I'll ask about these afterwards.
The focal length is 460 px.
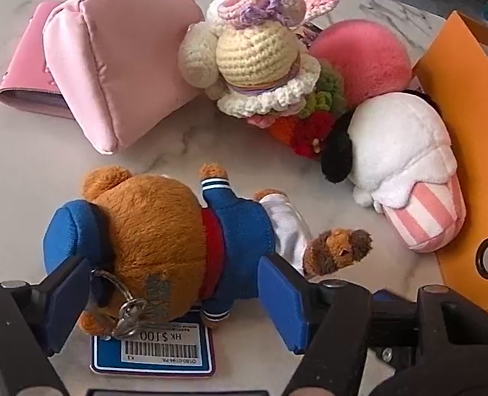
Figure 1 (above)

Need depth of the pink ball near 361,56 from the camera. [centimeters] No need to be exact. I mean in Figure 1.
30

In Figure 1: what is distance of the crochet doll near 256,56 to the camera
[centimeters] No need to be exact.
25

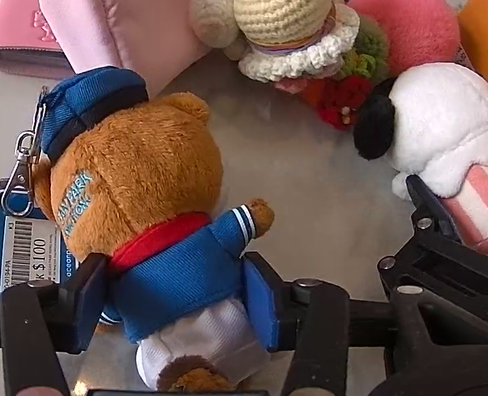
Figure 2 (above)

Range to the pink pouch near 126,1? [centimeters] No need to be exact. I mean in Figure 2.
18

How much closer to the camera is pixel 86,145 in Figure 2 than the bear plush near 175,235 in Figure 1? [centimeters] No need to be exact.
5

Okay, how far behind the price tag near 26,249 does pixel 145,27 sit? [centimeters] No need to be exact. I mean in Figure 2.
4

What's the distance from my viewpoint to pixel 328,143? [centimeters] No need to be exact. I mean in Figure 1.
30

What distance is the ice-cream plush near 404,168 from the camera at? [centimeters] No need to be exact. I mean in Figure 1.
28

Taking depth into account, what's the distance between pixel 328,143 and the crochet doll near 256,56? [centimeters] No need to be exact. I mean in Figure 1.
8

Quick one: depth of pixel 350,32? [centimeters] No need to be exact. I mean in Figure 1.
31

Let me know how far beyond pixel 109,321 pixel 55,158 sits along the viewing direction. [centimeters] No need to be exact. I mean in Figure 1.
6

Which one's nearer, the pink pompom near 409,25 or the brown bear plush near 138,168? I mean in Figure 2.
brown bear plush

